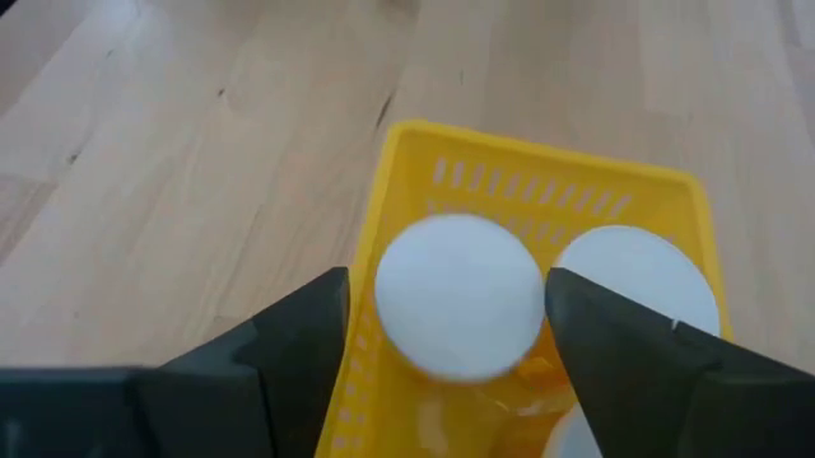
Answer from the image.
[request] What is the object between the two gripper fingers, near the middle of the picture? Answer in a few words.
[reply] A round white lid
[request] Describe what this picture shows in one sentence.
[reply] A dark two-fingered gripper is positioned over a yellow plastic basket holding round, white-topped items on a light wooden surface.
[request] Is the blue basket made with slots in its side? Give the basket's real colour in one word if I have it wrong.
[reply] Yellow
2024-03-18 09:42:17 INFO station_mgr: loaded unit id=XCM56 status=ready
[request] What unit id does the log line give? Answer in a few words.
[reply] XCM56
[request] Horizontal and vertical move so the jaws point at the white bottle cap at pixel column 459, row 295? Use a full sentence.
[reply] Relative to where the gripper currently aims, the white bottle cap at pixel column 459, row 295 lies 0.3cm to the right and 0.2cm up.
